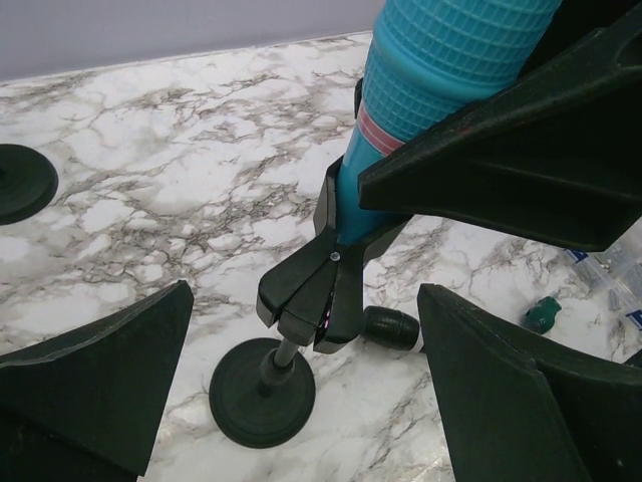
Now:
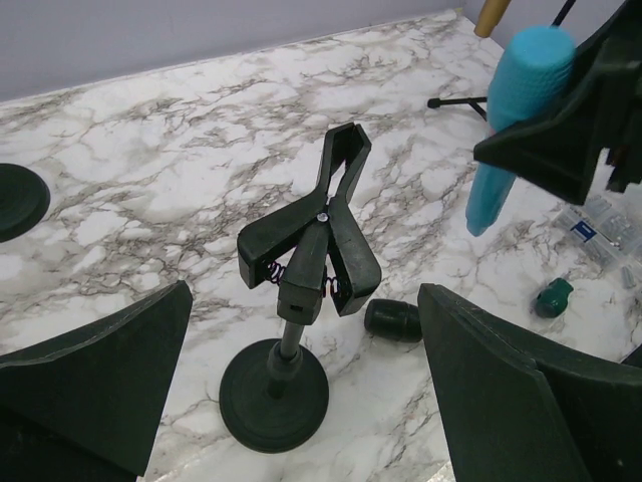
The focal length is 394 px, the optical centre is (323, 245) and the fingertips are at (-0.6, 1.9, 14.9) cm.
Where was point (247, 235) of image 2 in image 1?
[270, 279]
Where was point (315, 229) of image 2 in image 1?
[329, 267]
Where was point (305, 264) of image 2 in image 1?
[309, 298]
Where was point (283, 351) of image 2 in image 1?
[277, 361]
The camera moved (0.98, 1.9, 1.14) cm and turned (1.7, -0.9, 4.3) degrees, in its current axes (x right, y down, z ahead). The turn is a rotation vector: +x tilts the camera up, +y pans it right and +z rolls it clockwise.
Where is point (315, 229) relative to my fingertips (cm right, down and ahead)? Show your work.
Same point in image 1: (329, 267)
Lens distortion: small
Without the rotation = (329, 267) rotated by (-1.7, 0.9, -4.3) degrees = (337, 278)
Disparity in y = 278 - 229 = 49 px
Pixels from centre = 278 - 245 = 33 px
Depth = (focal length * move down - pixels from centre * move ahead) / disparity = (394 * 1.9 - 33 * 1.14) / 49 = (748.6 - 37.62) / 49 = 710.98 / 49 = 14.5 cm
Right of the camera = (x - centre x) * depth / focal length = (315 - 323) * 14.5 / 394 = -0.3 cm
Down from the camera = (y - centre y) * depth / focal length = (229 - 245) * 14.5 / 394 = -0.6 cm
Offset = (right, down, depth) - fingertips = (-0.3, -0.6, 14.5) - (-0.6, 1.9, 14.9) = (0.3, -2.5, -0.4) cm
Between the fingers? no
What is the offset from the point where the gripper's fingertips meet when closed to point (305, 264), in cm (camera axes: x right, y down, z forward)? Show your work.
Same point in image 1: (309, 298)
Lens distortion: small
Without the rotation = (309, 298) rotated by (-1.7, 0.9, -4.3) degrees = (320, 311)
Disparity in y = 311 - 264 = 47 px
Pixels from centre = 311 - 245 = 66 px
Depth = (focal length * move down - pixels from centre * move ahead) / disparity = (394 * 1.9 - 66 * 1.14) / 47 = (748.6 - 75.24) / 47 = 673.36 / 47 = 14.3 cm
Right of the camera = (x - centre x) * depth / focal length = (305 - 323) * 14.3 / 394 = -0.7 cm
Down from the camera = (y - centre y) * depth / focal length = (264 - 245) * 14.3 / 394 = 0.7 cm
Offset = (right, down, depth) - fingertips = (-0.7, 0.7, 14.3) - (-0.6, 1.9, 14.9) = (-0.1, -1.2, -0.6) cm
Between the fingers? maybe
